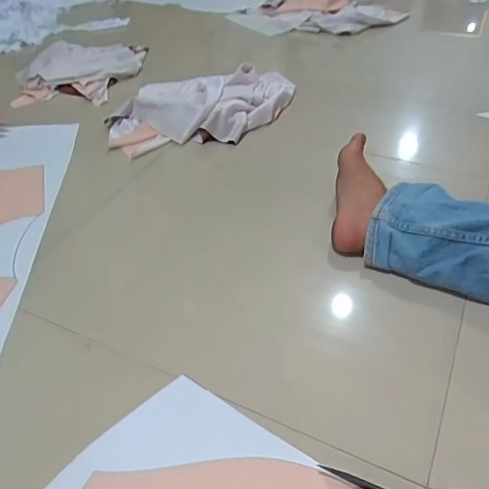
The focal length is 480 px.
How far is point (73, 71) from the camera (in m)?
1.24
